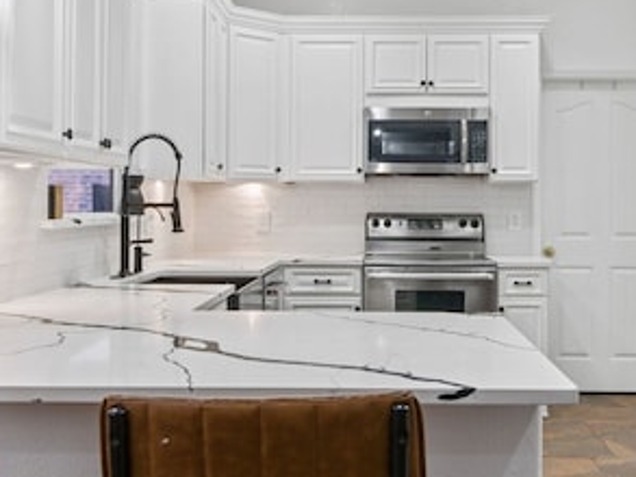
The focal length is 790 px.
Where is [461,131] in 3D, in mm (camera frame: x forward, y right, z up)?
(4903, 909, 682)

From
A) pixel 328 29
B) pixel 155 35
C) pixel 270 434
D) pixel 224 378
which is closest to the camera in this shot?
pixel 270 434

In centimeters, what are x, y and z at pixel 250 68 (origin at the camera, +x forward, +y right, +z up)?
(488, -41, 106)

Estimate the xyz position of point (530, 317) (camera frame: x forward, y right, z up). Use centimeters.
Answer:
(484, 132, -49)

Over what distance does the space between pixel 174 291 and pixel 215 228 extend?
223cm

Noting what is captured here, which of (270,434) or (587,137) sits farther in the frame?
(587,137)

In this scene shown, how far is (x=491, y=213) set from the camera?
5239mm

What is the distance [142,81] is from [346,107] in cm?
139

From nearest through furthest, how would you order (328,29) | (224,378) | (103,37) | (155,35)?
1. (224,378)
2. (103,37)
3. (155,35)
4. (328,29)

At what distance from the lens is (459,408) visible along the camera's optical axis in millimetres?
1591

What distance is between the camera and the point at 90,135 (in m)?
2.63

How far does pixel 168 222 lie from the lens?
4.76 m

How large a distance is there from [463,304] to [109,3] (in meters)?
2.77

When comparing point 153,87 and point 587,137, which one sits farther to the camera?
point 587,137

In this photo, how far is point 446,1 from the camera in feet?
17.4

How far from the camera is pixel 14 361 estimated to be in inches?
68.8

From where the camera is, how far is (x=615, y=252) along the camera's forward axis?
5304 mm

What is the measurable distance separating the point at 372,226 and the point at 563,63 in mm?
1736

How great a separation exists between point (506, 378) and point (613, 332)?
4123 millimetres

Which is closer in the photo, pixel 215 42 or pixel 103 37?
pixel 103 37

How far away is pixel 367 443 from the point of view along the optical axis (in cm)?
115

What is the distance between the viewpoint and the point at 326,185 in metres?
5.31

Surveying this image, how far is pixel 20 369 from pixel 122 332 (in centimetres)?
48
